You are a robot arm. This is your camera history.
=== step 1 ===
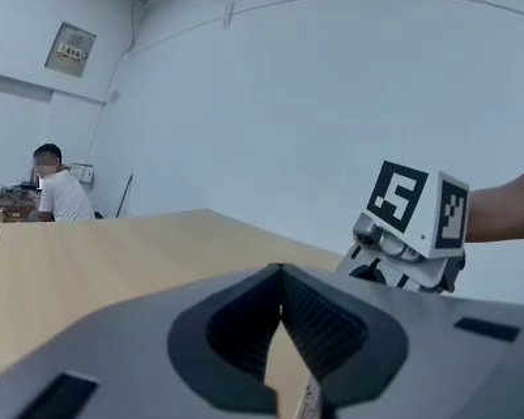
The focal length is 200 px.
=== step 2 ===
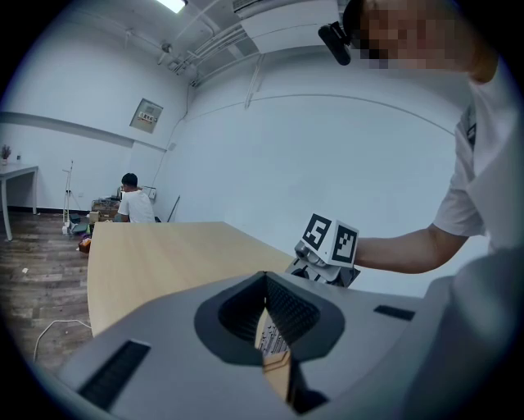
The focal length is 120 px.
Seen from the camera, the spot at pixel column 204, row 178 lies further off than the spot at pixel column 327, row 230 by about 1288 mm.
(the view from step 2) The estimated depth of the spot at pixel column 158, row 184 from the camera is 2191 mm.
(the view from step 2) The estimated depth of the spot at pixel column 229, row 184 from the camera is 1248 mm.
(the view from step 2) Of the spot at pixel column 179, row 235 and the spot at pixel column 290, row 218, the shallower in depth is the spot at pixel column 179, row 235.
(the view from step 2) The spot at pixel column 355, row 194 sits 724 mm from the camera.
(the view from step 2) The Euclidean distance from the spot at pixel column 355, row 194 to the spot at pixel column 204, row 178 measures 1590 mm.
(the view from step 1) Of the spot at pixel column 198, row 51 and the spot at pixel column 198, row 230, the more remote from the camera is the spot at pixel column 198, row 51.
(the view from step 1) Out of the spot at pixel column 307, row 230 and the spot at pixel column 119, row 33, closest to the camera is the spot at pixel column 307, row 230.
